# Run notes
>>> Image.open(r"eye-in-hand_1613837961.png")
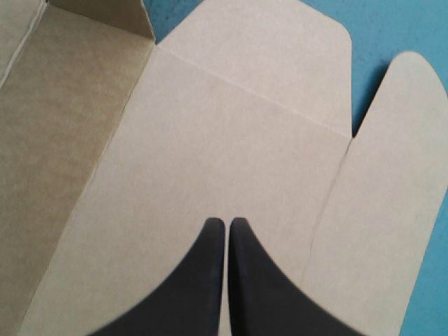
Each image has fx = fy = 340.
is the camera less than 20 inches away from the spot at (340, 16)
yes
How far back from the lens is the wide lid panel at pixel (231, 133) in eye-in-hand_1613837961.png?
11.5 inches
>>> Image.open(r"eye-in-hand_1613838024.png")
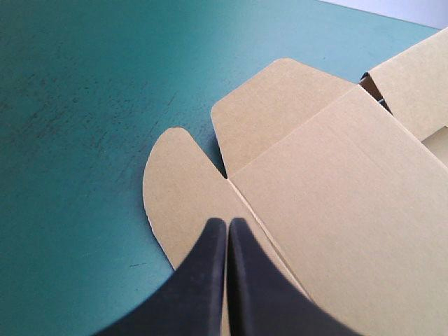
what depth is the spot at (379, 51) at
22.1 inches
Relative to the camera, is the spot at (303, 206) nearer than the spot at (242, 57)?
yes
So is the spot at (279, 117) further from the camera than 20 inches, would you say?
no
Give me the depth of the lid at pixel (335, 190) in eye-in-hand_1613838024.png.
14.2 inches
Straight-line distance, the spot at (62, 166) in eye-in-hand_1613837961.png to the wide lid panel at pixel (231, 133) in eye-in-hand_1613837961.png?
5.3 inches
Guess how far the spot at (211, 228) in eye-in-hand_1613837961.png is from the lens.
4.2 inches
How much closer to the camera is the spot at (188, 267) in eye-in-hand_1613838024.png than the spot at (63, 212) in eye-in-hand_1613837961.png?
7.0 inches
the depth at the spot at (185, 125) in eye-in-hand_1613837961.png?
11.2 inches
